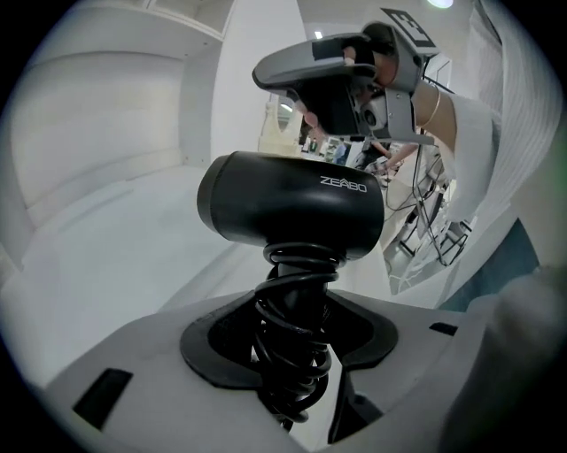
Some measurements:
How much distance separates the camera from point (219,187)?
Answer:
roughly 8.8cm
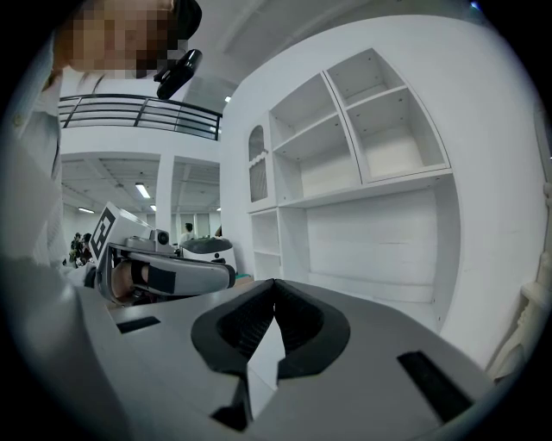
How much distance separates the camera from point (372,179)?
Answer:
roughly 35.2cm
